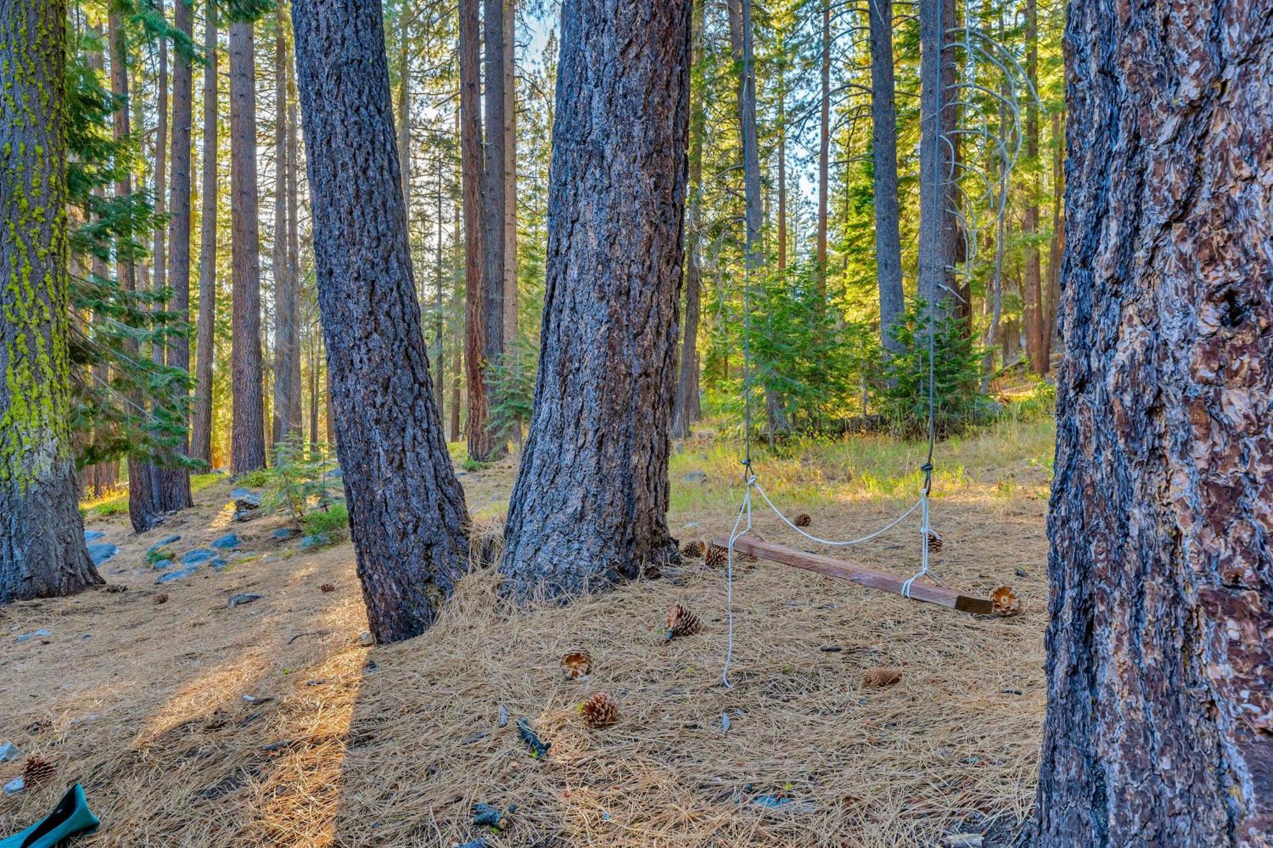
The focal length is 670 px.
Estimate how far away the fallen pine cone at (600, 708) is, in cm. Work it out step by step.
Opposite edges: (578, 710), (618, 710)
Real size ≈ 12.1 cm
Size in the image = 618 - 578 = 40 px
Depth = focal length · real size / size in the image = 670 · 12.1 / 40 = 202.7 cm
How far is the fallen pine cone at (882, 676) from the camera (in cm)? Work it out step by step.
Opposite edges: (862, 678), (902, 674)
Real size ≈ 12.7 cm
Size in the image = √((902 - 862)² + (678 - 674)²) = 40 px
Depth = focal length · real size / size in the image = 670 · 12.7 / 40 = 212.7 cm
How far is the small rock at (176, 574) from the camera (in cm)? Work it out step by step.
Opposite edges: (159, 582), (199, 564)
Real size ≈ 37.7 cm
Size in the image = √((199 - 159)² + (582 - 564)²) = 44 px
Depth = focal length · real size / size in the image = 670 · 37.7 / 44 = 574.1 cm
